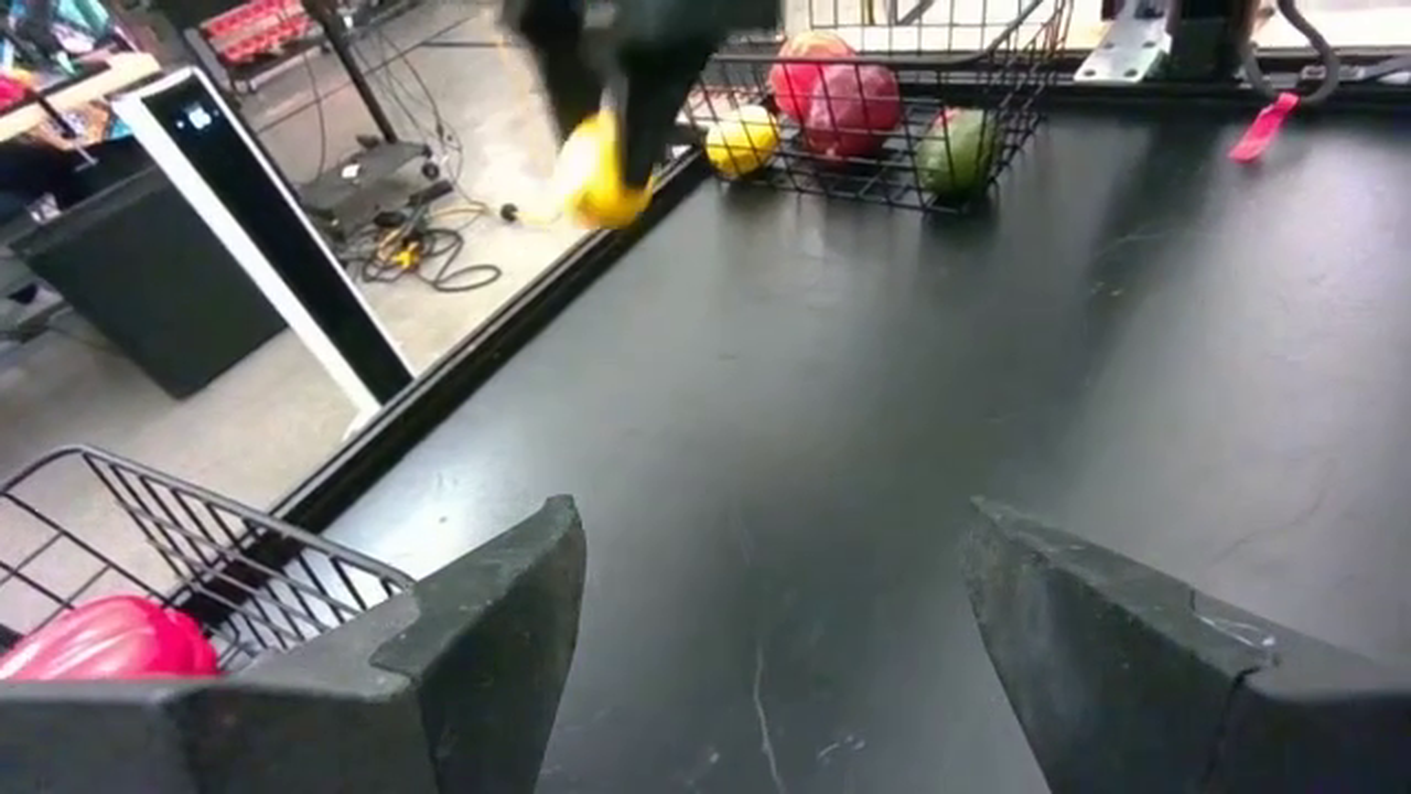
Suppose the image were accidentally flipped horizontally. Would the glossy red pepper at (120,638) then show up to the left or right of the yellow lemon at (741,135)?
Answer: right
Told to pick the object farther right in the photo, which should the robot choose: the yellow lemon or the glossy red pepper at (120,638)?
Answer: the yellow lemon
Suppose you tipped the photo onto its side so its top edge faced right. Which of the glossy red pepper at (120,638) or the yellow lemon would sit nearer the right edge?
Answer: the yellow lemon
